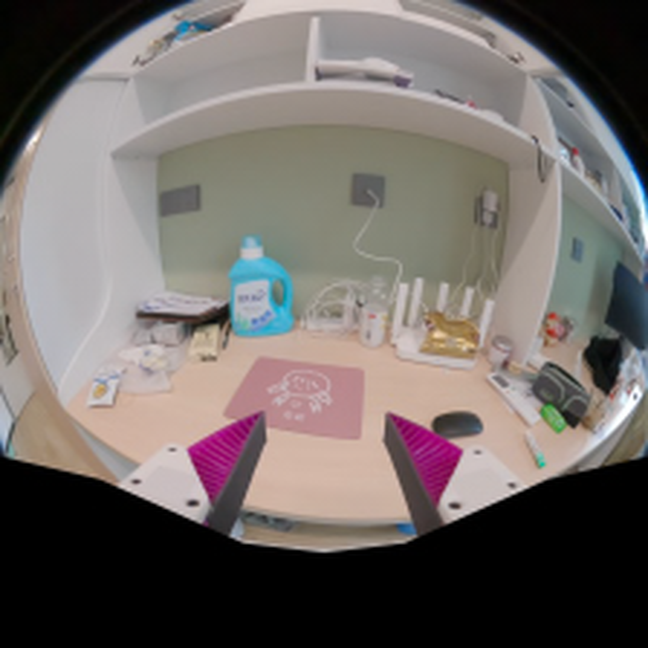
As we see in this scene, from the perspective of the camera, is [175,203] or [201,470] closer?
[201,470]

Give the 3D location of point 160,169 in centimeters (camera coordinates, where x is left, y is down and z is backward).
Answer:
(57.2, -53.7, -61.0)

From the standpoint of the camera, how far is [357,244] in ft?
2.286

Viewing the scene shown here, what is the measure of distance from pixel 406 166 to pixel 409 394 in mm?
597

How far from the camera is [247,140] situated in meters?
0.577

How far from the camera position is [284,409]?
465mm

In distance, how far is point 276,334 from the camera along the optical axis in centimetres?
72.3

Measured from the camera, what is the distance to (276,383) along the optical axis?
1.748 feet

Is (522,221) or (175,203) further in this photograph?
(175,203)

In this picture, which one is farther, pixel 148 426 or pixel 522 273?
pixel 522 273

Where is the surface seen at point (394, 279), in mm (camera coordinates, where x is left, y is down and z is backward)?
(-210, -131, -729)

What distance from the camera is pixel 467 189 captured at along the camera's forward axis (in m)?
0.582

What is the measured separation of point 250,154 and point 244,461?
2.525 feet

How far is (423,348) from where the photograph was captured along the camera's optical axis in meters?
0.585

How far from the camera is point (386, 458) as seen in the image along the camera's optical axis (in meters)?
0.366

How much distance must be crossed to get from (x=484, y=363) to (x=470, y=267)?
297 mm

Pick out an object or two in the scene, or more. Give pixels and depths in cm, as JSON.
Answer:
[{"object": "blue detergent bottle", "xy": [261, 290], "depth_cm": 65.3}, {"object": "light wooden desk", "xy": [175, 435], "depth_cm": 37.1}, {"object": "pink mouse mat", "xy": [299, 394], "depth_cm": 50.3}]

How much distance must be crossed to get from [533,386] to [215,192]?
1051 millimetres
